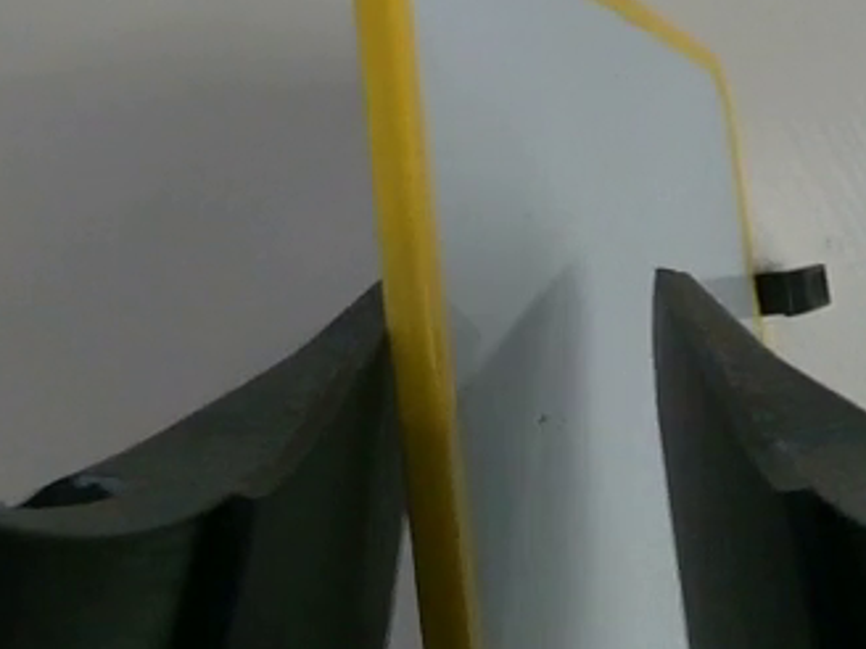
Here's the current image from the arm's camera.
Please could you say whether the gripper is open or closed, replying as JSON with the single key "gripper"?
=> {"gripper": "open"}
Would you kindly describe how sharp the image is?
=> Soft and rather blurry
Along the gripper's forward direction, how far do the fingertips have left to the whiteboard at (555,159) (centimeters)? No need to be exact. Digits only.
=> 2
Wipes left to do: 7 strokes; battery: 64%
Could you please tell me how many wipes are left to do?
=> 7 strokes
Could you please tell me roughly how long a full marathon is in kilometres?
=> About 42 kilometres
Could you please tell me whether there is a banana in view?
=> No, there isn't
